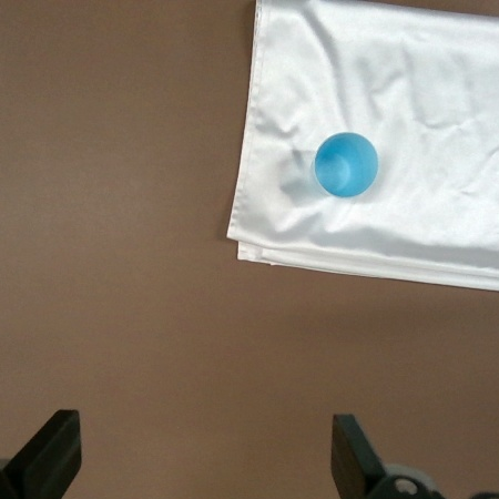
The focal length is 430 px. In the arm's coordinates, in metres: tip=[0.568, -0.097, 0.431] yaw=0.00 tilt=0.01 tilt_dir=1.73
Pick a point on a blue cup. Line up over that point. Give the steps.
Blue cup: pixel (345, 160)
Where the gripper would land: (227, 290)
Offset right in the image ≈ 0.142 m
Offset up in the image ≈ 0.159 m
Image right, in the arm's axes = (cos(yaw), sin(yaw)) = (cos(0.00), sin(0.00)) = (1.000, 0.000)
Image up, in the arm's axes = (-sin(yaw), cos(yaw)) = (0.000, 1.000)
Move = offset right * image right + offset up * image up = 0.142 * (1.000, 0.000) + 0.159 * (0.000, 1.000) = (0.142, 0.159) m
Target = tip + move = (0.568, -0.097) + (0.142, 0.159) = (0.710, 0.062) m
Distance to move = sqrt(0.142^2 + 0.159^2) = 0.213 m
Lined up to begin with (within 0.02 m)? 0.213 >= 0.02, so no
